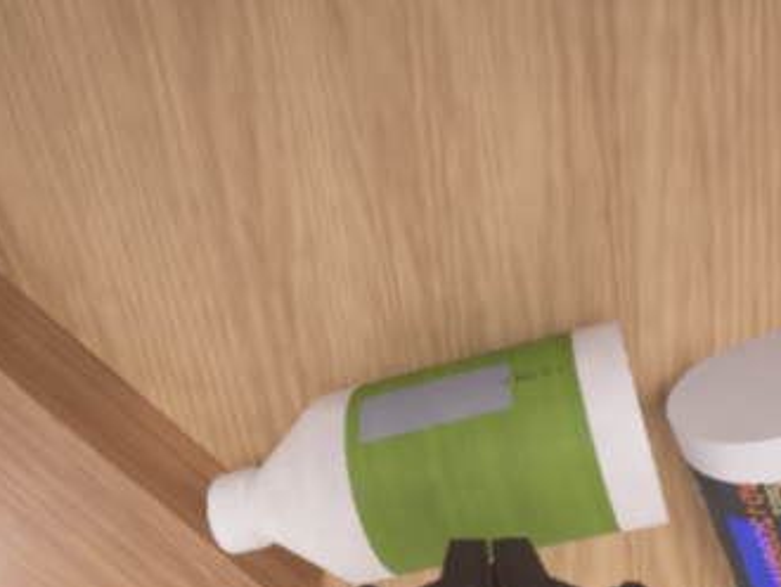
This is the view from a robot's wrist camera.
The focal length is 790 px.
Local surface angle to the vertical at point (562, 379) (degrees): 30
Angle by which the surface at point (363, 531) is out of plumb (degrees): 87
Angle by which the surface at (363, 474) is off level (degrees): 34
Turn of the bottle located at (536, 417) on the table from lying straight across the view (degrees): 20
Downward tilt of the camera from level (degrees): 68
